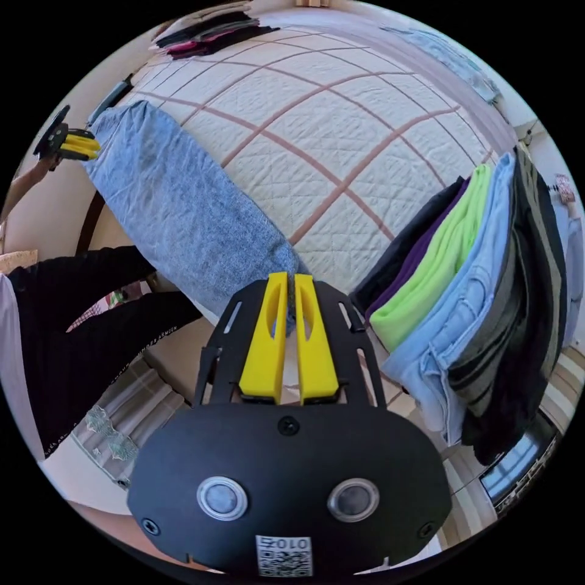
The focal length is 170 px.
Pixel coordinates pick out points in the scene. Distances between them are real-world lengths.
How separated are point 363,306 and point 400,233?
158mm

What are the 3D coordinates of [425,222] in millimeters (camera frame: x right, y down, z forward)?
(241, -139, 236)

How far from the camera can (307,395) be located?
6.0 centimetres

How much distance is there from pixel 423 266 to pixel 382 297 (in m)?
0.08

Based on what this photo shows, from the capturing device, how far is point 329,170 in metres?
0.26

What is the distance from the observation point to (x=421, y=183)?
0.24 meters

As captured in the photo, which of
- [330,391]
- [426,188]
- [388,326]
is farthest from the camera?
[426,188]

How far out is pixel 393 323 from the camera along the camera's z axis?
171 mm

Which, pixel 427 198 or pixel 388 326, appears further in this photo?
pixel 427 198

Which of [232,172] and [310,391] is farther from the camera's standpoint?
[232,172]

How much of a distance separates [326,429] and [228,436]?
0.03m

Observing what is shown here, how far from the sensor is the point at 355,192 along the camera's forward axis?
26.2 centimetres

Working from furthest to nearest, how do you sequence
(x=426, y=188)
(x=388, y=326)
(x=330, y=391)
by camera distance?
1. (x=426, y=188)
2. (x=388, y=326)
3. (x=330, y=391)

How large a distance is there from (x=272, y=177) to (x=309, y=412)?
1.097ft

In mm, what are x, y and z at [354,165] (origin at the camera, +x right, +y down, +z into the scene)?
(117, -249, 248)

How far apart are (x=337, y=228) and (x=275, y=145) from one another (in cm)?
20.3

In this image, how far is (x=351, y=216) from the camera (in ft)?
0.89

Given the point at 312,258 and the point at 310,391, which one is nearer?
the point at 310,391

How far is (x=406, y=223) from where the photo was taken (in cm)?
26.7

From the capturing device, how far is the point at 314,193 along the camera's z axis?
0.27 meters

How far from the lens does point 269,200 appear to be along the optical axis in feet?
0.88

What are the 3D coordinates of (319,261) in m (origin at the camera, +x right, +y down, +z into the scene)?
(0.048, -0.066, 0.289)

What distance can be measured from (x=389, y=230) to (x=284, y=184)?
0.21m
